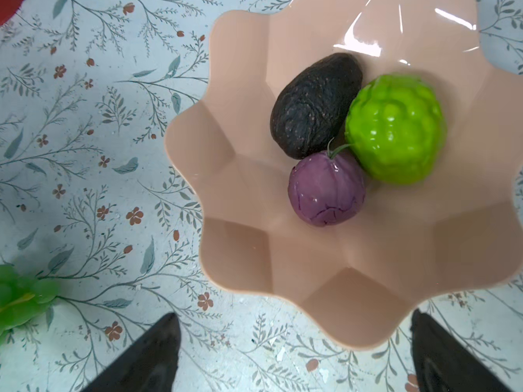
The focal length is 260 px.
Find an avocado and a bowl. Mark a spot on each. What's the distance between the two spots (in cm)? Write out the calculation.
Avocado: at (315, 106), depth ≈ 19.4 cm
Bowl: at (244, 177), depth ≈ 22.0 cm
Difference in the image plane ≈ 7.5 cm
Depth difference = 22.0 - 19.4 = 2.6 cm
Total distance = √(difference in the image plane² + depth difference²) = √(7.5² + 2.6²) = 7.9 cm
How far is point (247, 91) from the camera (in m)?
0.228
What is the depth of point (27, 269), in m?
0.259
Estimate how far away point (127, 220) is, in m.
0.255
